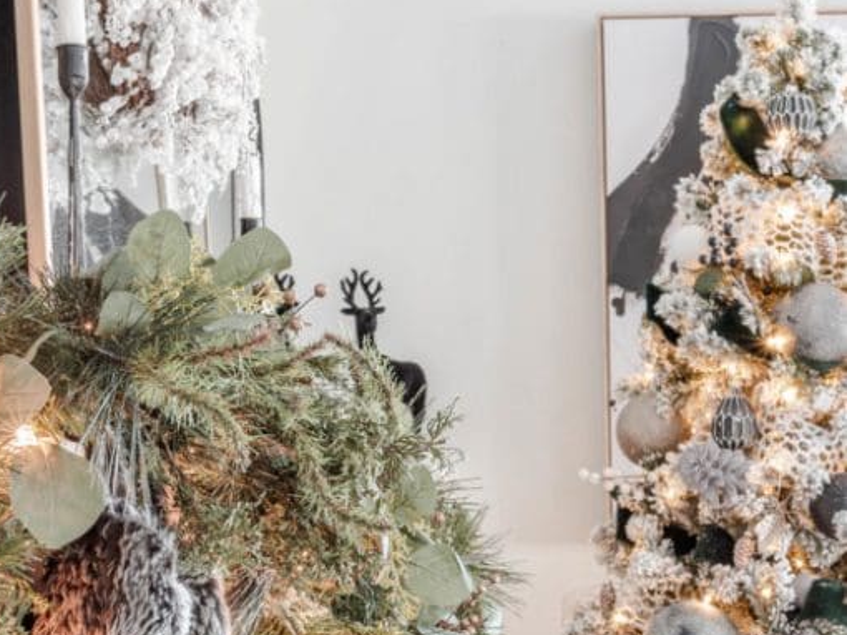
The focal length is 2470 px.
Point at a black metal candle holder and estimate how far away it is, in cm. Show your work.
Location: (73, 145)
Opposite edges: (73, 42), (75, 271)
Span in the image = sqrt((75 - 73)**2 + (271 - 42)**2) = 229 px
True span ~ 17.3 cm
Distance from the camera = focal length * true span / span in the image = 2470 * 17.3 / 229 = 186.6 cm
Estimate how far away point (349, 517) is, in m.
1.569
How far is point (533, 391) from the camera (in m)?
3.361
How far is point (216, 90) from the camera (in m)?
2.209
